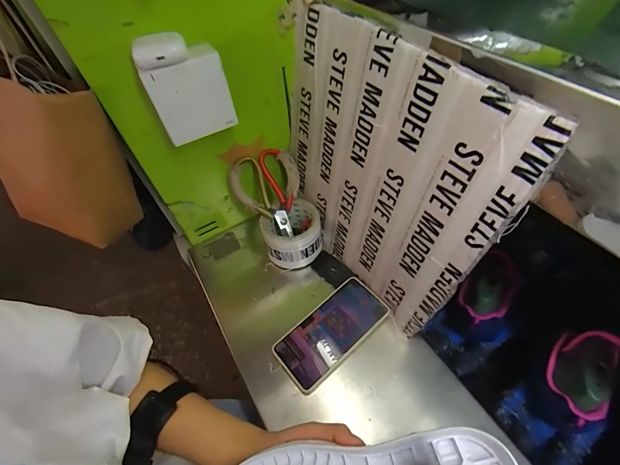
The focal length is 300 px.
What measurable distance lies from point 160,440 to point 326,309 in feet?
0.807

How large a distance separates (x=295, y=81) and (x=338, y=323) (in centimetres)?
35.6

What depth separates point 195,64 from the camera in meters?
0.315

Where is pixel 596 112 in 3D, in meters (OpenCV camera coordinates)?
(0.434, -0.183, 0.456)

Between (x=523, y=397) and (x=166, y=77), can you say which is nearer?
(x=166, y=77)

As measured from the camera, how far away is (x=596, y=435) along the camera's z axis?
1.234 feet

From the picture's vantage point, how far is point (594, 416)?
13.04 inches

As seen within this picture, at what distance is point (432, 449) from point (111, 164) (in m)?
0.461

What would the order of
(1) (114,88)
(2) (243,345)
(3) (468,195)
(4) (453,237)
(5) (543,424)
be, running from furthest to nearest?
1. (2) (243,345)
2. (5) (543,424)
3. (1) (114,88)
4. (4) (453,237)
5. (3) (468,195)

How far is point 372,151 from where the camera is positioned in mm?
349

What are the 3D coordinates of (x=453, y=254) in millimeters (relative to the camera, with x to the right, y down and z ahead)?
(144, 22, 302)

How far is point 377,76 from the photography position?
306 millimetres

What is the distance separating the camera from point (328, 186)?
461mm

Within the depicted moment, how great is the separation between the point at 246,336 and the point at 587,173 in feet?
2.562

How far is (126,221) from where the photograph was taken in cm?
44.6

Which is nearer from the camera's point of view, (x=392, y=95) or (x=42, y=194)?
(x=392, y=95)

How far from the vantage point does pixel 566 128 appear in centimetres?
19.3

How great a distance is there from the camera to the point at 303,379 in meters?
0.398

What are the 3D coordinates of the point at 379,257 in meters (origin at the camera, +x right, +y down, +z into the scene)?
(0.097, 0.035, 0.418)

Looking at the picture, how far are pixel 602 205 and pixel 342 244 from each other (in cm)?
43.7

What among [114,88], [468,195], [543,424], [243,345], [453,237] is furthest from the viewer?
[243,345]

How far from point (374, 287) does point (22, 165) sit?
50.1 cm
